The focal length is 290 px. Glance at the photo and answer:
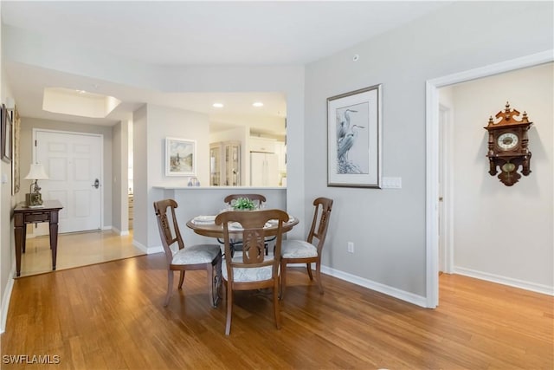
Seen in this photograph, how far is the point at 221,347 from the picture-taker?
6.48ft

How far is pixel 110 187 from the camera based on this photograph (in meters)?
6.39

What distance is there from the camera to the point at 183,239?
176 inches

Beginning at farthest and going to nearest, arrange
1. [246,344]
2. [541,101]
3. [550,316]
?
[541,101] → [550,316] → [246,344]

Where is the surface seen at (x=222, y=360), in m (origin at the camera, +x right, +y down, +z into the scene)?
(-0.35, 1.12, 1.84)

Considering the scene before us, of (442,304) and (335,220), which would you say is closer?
(442,304)

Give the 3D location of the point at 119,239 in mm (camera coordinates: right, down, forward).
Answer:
(-2915, 1012, 5340)

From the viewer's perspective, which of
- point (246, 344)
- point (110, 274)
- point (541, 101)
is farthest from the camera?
point (110, 274)

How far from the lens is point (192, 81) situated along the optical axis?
385 cm

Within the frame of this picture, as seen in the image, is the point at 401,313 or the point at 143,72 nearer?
the point at 401,313

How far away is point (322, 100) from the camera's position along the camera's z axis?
11.5 ft

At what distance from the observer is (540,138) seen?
2.93 metres

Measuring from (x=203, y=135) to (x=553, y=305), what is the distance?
4948mm

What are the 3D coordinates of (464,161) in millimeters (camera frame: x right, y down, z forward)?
(2248, -280, 3453)

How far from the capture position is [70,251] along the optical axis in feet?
14.6

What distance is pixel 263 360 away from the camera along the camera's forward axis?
1.84m

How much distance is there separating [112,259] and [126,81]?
95.8 inches

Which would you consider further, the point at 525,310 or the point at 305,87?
the point at 305,87

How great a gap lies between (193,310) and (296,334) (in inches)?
37.5

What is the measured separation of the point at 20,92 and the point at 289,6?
376cm

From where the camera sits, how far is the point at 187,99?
13.6 ft

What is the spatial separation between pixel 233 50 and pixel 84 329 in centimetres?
304

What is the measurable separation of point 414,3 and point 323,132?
1.52m
